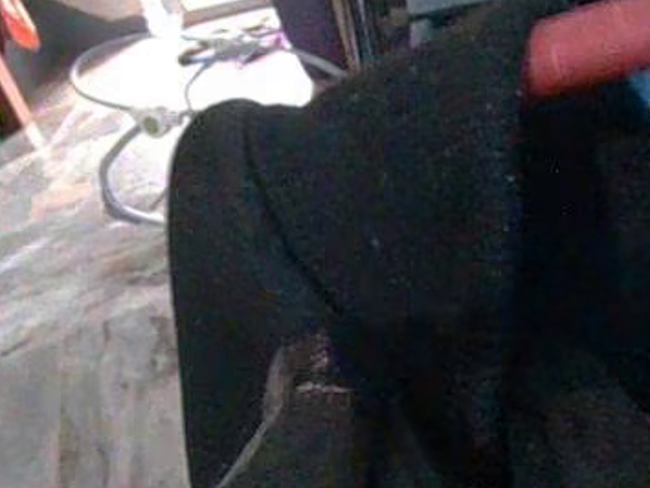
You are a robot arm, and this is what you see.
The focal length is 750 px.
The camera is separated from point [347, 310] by 0.094 m.
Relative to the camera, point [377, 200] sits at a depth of 0.090 m.
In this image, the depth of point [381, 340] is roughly 0.088 m.
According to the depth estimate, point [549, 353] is 0.078 m from the camera.
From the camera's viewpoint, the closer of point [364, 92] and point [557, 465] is point [557, 465].
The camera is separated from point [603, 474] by 0.061 m.
